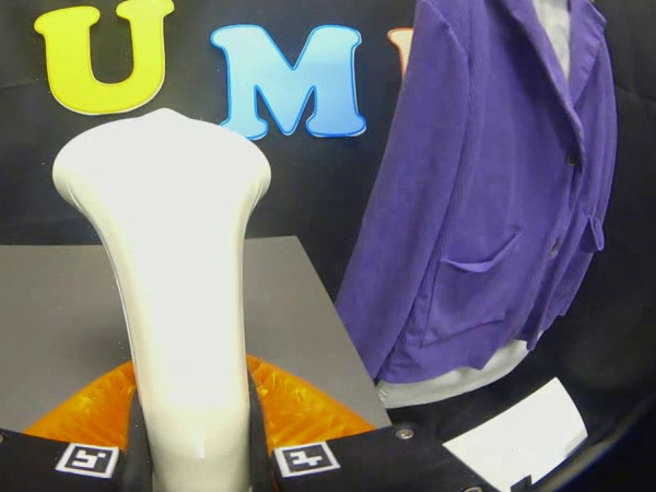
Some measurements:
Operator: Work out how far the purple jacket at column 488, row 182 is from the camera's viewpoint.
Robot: It's 331 millimeters away.
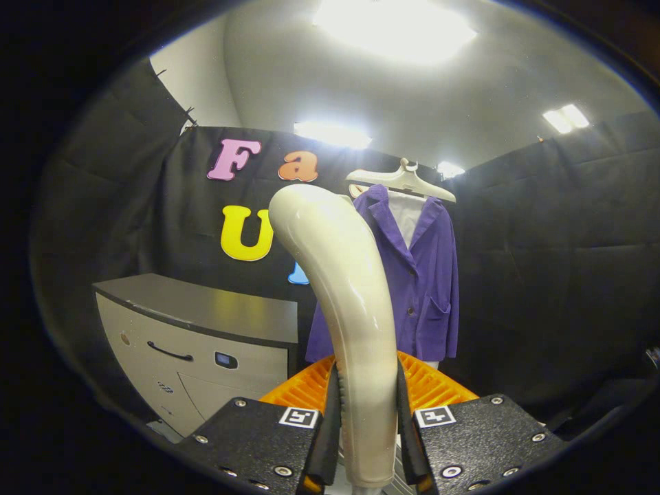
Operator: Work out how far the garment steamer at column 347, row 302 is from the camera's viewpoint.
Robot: It's 110 millimeters away.
